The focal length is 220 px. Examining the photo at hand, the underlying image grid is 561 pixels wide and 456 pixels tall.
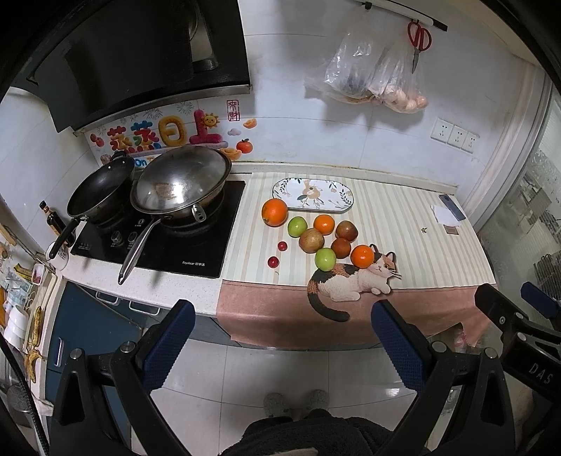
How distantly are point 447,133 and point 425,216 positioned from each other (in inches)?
14.18

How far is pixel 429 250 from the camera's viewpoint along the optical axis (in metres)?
0.607

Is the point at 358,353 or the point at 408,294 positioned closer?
the point at 408,294

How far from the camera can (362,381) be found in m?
0.992

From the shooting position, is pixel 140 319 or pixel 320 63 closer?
pixel 320 63

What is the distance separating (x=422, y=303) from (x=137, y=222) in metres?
0.957

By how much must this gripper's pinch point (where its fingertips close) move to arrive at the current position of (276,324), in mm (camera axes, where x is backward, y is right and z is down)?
(-367, -15, 177)

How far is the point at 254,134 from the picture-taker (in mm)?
708

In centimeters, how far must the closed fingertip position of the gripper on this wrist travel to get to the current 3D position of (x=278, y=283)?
42.0

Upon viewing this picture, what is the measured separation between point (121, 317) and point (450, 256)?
153.7 centimetres

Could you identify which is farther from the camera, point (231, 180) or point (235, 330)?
point (231, 180)

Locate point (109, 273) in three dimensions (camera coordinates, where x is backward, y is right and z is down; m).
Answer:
(-0.535, -0.574, 0.117)

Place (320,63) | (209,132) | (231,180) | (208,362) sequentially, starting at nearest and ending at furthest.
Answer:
1. (320,63)
2. (209,132)
3. (231,180)
4. (208,362)

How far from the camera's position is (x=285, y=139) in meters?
0.724

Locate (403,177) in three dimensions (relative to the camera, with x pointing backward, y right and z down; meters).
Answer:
(-0.788, 0.516, -0.260)

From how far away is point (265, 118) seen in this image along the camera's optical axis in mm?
656

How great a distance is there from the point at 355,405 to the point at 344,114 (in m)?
1.416

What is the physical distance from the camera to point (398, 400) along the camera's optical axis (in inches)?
34.82

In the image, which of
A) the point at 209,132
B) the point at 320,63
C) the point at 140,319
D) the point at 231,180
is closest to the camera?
the point at 320,63

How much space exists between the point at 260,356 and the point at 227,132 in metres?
1.138

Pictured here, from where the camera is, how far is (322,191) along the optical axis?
753 mm

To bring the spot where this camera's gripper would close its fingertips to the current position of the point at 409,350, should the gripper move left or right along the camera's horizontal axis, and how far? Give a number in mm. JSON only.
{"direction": "right", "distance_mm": 54}

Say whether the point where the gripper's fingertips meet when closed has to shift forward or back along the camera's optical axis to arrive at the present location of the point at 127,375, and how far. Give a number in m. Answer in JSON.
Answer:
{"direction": "back", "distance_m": 0.081}

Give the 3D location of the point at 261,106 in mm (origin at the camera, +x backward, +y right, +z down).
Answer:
(-620, -72, -440)

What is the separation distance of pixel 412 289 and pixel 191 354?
1.208 m

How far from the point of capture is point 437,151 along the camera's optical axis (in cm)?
66.4

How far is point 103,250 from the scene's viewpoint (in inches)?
22.65
